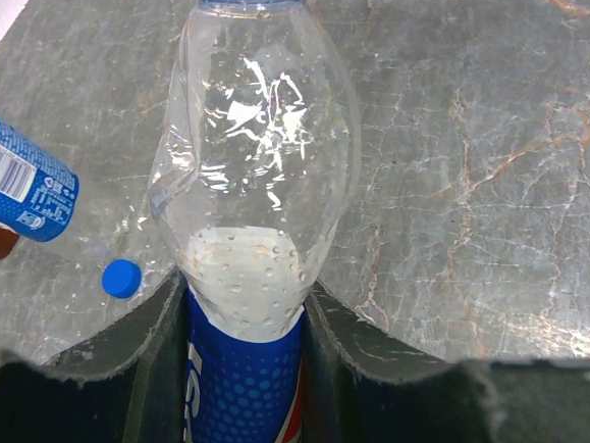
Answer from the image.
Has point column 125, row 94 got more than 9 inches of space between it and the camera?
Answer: Yep
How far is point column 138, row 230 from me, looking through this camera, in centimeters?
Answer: 36.0 centimeters
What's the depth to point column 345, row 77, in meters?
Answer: 0.361 meters
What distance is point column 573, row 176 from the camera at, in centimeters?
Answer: 28.4 centimeters
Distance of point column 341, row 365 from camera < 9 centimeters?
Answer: Yep
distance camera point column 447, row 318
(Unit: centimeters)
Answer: 27.1 centimeters
